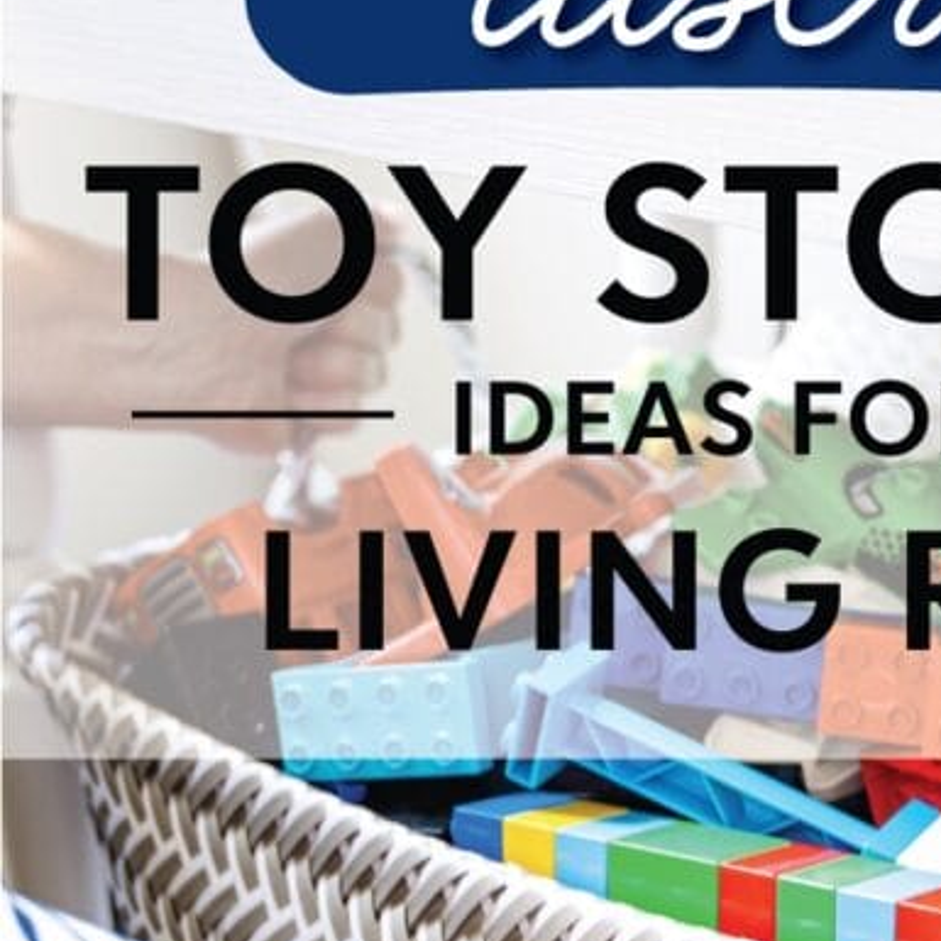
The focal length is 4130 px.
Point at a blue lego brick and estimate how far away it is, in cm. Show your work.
Pixel: (697, 778)
Edge pixels: (565, 724), (864, 844)
Size in the image = √((864 − 565)² + (844 − 724)²) = 322 px
Physical size ≈ 10.4 cm
Distance = focal length × physical size / size in the image = 4130 × 10.4 / 322 = 133.4 cm
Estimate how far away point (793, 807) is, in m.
1.32
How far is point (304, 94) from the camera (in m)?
1.23
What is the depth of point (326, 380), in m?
1.59
